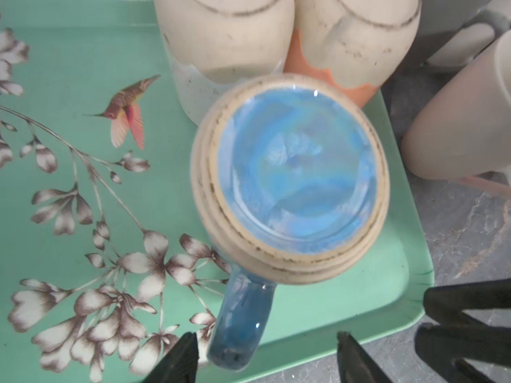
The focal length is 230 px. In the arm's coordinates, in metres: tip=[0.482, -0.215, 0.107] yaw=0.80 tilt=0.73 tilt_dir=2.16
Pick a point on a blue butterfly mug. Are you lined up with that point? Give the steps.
Blue butterfly mug: at (289, 166)
Going straight down, the gripper lands at: (266, 337)
Offset right in the image ≈ 0.004 m
Offset up in the image ≈ 0.063 m
Image right, in the arm's axes = (cos(yaw), sin(yaw)) = (cos(0.80), sin(0.80)) = (0.697, 0.717)
Image up, in the arm's axes = (-sin(yaw), cos(yaw)) = (-0.717, 0.697)
Move = offset right × image right + offset up × image up = 0.004 × (0.697, 0.717) + 0.063 × (-0.717, 0.697) = (-0.042, 0.047) m
New position = tip + move = (0.482, -0.215) + (-0.042, 0.047) = (0.440, -0.168) m
Distance to move = √((-0.042)² + 0.047²) = 0.063 m
Lined up (within 0.02 m)? 0.063 ≥ 0.02, so no
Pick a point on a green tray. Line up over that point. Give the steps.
Green tray: at (94, 42)
Going straight down, the gripper lands at: (266, 337)
Offset right in the image ≈ -0.140 m
Offset up in the image ≈ 0.211 m
Image right, in the arm's axes = (cos(yaw), sin(yaw)) = (cos(0.80), sin(0.80)) = (0.697, 0.717)
Image up, in the arm's axes = (-sin(yaw), cos(yaw)) = (-0.717, 0.697)
Move = offset right × image right + offset up × image up = -0.140 × (0.697, 0.717) + 0.211 × (-0.717, 0.697) = (-0.249, 0.047) m
New position = tip + move = (0.482, -0.215) + (-0.249, 0.047) = (0.233, -0.168) m
Distance to move = √((-0.249)² + 0.047²) = 0.253 m
Lined up before the move (within 0.02 m)? 0.253 ≥ 0.02, so no
